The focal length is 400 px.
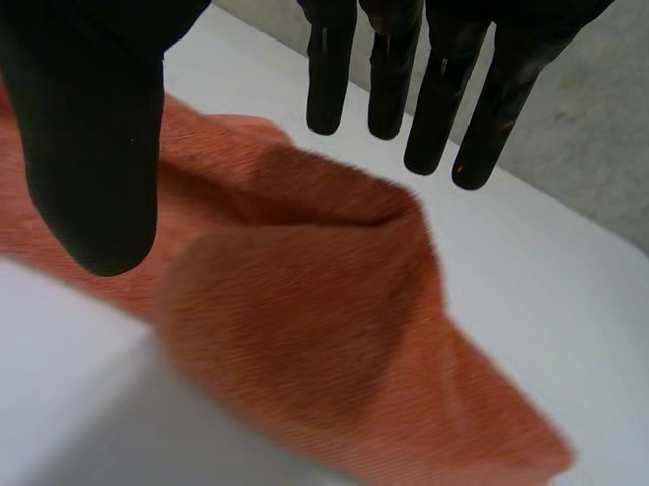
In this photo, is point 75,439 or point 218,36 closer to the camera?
point 75,439

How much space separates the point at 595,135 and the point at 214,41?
0.564 m

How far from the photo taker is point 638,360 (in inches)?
13.16

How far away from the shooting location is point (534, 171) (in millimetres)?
630

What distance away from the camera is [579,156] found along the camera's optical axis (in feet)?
1.961

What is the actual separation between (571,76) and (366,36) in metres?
0.309

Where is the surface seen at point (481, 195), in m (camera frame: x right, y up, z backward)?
(0.208, 0.057, -0.517)

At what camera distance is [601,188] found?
1.981ft

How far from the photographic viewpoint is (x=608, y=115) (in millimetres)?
562

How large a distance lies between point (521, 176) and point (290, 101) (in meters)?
0.394

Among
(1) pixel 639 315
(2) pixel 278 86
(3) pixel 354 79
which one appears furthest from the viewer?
(3) pixel 354 79

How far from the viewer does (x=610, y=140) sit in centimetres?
57.4

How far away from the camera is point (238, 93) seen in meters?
0.456

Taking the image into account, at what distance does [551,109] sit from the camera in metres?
0.587

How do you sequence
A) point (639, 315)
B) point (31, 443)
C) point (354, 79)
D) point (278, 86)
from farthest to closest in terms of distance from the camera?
1. point (354, 79)
2. point (278, 86)
3. point (639, 315)
4. point (31, 443)

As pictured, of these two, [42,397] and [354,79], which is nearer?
[42,397]

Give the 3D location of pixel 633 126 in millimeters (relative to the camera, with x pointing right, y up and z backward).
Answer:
(439, 160, -556)

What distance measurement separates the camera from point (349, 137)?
1.612 ft

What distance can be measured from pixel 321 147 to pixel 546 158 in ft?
1.274

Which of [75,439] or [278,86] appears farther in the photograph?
[278,86]

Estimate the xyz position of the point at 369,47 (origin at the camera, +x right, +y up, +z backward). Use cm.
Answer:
(7.9, 31.5, -64.8)

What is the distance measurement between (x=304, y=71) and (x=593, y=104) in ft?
1.385

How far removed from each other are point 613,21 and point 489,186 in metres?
0.261
